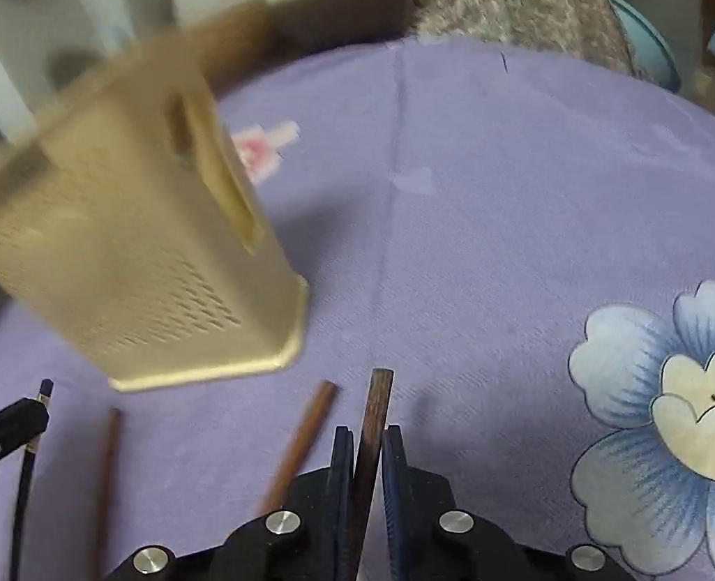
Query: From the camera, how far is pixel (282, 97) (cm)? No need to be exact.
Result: I'd say 47 cm.
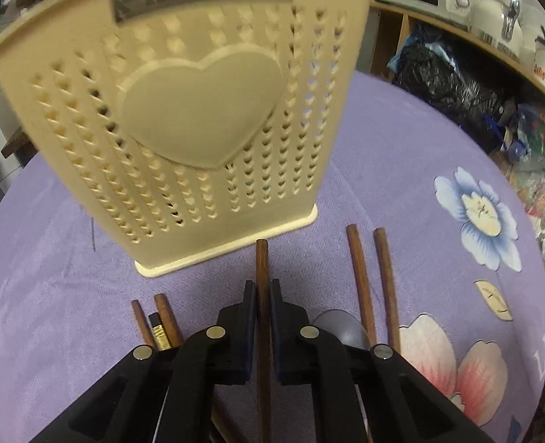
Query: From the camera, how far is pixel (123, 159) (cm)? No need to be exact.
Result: I'd say 7 cm.
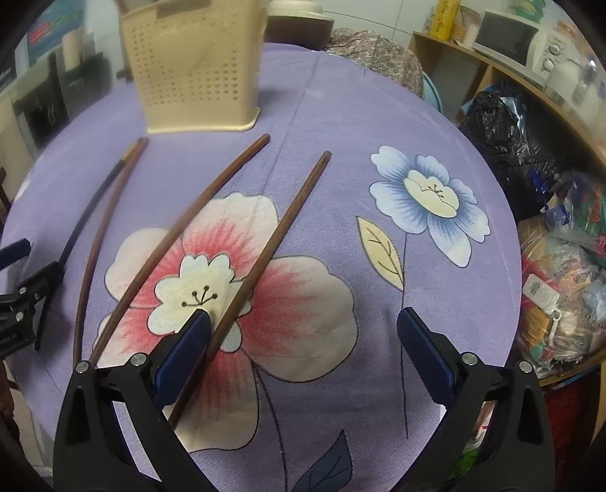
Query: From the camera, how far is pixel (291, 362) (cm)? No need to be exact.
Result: I'd say 11 cm.
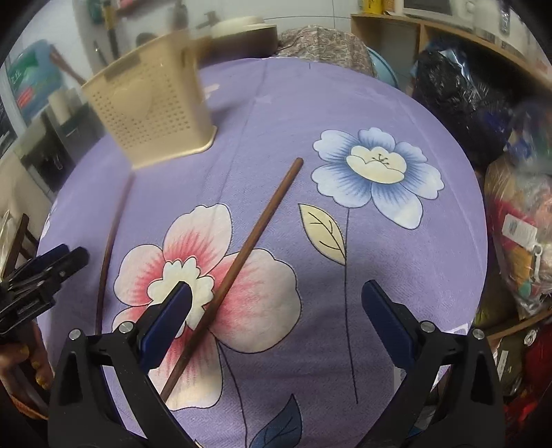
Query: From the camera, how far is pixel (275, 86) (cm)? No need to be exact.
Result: I'd say 34 cm.
